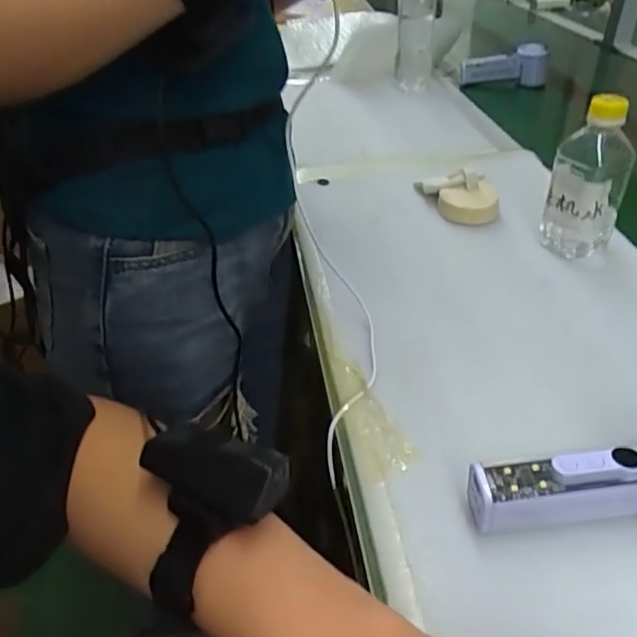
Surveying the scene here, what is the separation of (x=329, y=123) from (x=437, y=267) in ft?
1.953

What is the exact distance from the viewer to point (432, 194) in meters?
0.651

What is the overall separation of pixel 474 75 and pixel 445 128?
9.8 cm

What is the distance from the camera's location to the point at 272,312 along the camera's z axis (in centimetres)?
65.5

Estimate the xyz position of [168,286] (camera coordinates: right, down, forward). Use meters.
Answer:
(-0.123, -0.027, 0.471)

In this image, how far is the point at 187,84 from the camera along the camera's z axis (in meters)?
0.396

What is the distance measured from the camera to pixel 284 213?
0.513 m

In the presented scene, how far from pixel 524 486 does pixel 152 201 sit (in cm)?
32.0

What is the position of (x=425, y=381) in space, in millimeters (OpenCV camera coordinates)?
(116, 69, 623)

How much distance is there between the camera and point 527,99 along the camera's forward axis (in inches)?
40.59

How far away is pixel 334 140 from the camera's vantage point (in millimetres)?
1143

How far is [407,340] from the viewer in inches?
25.02

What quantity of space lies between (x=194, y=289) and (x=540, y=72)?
0.825m

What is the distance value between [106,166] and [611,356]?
1.576 feet

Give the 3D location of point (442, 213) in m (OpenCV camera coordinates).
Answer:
(0.134, -0.114, 0.621)

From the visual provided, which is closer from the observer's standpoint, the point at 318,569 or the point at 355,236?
the point at 318,569

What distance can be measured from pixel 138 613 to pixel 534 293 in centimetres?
78.1

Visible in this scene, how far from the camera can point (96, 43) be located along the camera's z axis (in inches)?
13.11

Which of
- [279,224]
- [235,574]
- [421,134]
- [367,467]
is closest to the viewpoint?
[235,574]

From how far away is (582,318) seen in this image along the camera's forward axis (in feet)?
1.852

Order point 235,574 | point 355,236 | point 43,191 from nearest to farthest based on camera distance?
point 235,574, point 43,191, point 355,236

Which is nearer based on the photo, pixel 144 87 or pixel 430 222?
pixel 144 87
